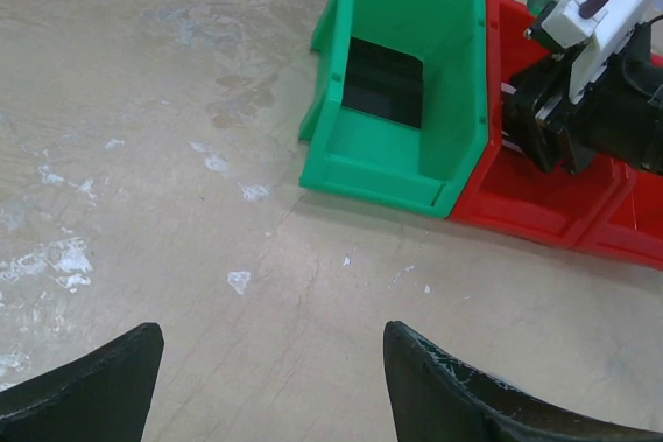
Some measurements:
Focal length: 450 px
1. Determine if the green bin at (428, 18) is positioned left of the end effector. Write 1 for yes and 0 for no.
0
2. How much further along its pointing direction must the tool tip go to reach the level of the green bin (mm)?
Close to 319 mm.
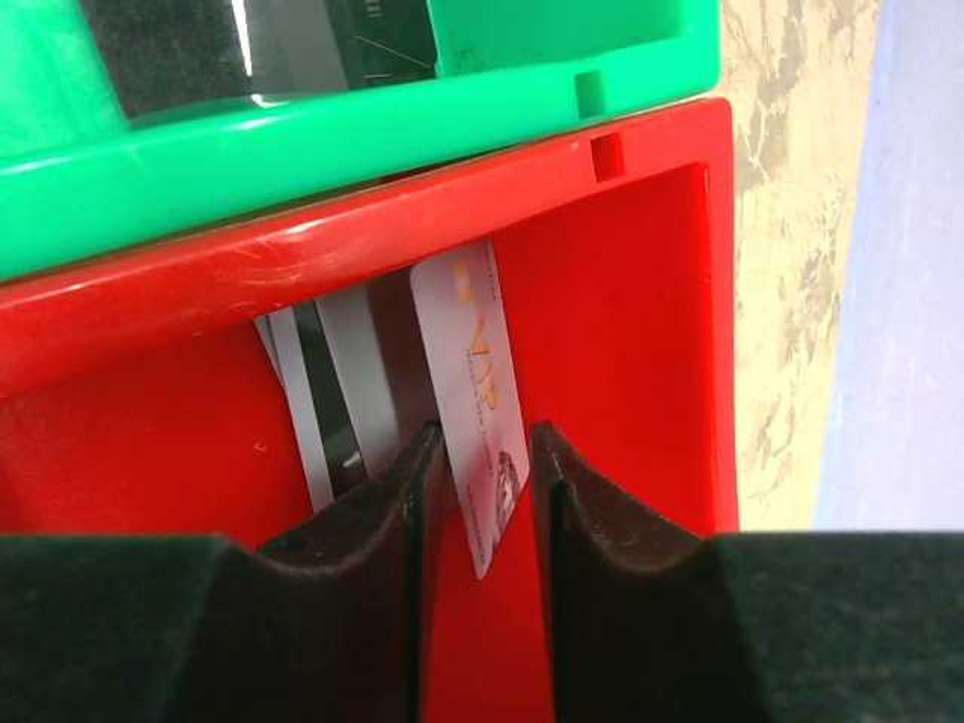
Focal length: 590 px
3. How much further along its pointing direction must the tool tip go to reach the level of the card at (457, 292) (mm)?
Close to 28 mm.
